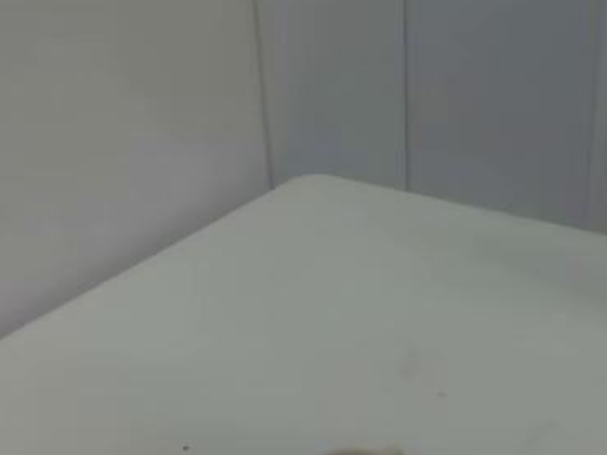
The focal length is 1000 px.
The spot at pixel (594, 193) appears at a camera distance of 118 centimeters.
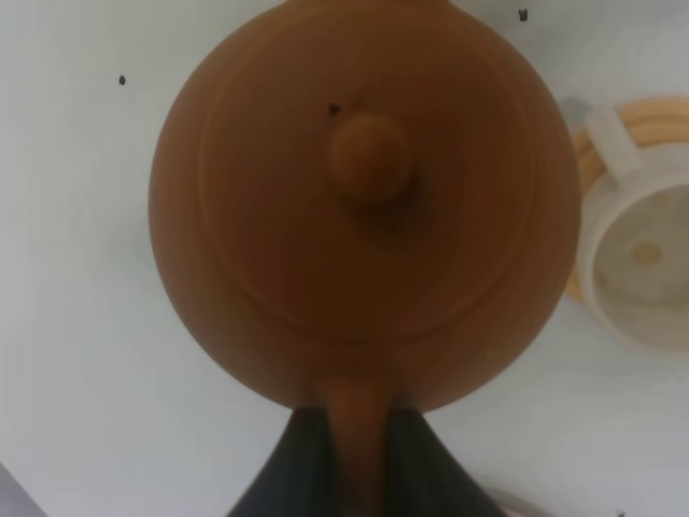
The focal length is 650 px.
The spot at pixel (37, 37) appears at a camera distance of 22 centimeters.
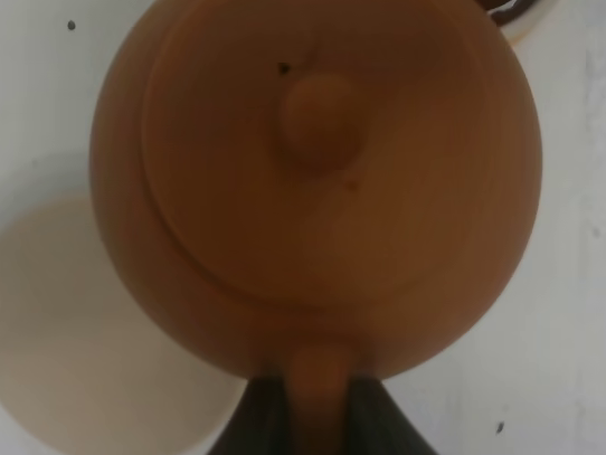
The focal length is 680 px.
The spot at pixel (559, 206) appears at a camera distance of 22 centimeters.
